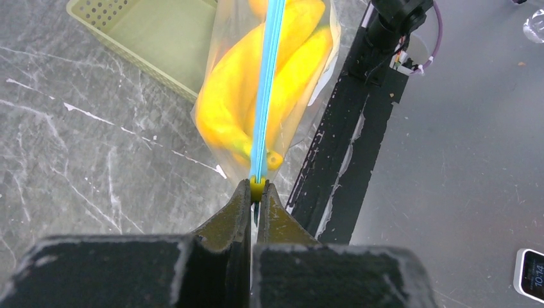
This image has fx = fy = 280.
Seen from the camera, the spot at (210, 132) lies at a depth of 188 mm.
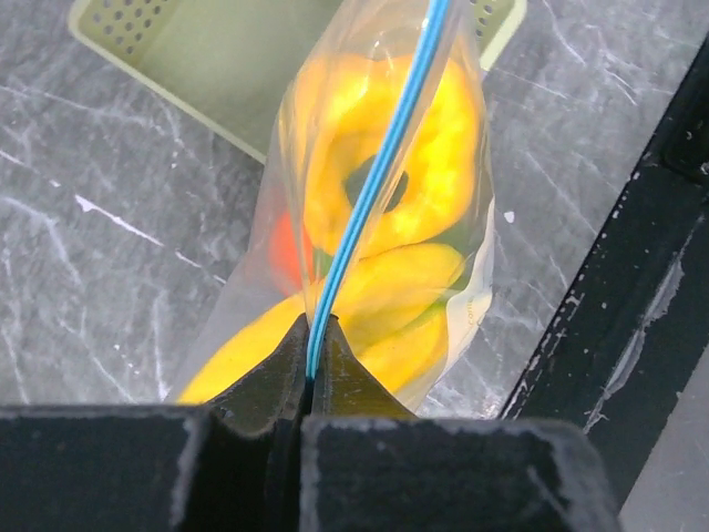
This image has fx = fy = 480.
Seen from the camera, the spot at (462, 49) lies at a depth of 162 mm.
